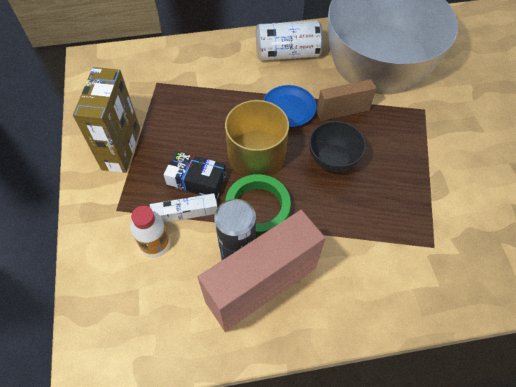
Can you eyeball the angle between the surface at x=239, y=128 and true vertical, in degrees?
0
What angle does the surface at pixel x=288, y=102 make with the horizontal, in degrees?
0
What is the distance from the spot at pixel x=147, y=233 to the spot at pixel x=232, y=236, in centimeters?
13.5
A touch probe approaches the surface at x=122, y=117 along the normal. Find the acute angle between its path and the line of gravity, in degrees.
90
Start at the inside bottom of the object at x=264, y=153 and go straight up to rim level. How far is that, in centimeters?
7.7
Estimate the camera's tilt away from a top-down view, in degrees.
30
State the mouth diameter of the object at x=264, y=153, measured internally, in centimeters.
9.5
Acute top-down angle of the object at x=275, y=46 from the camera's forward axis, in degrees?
84
